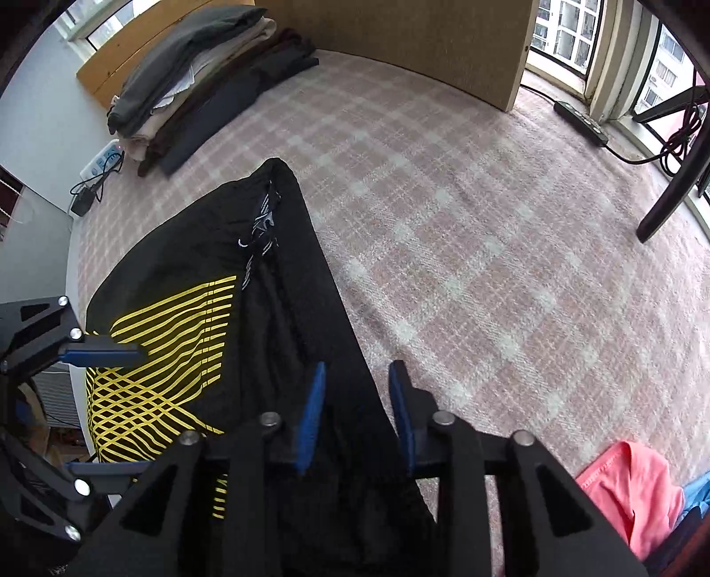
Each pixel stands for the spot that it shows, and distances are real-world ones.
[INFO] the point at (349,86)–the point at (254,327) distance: 26.7 centimeters
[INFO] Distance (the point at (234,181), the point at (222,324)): 12.6 centimeters
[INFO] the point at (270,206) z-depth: 18.9 centimeters
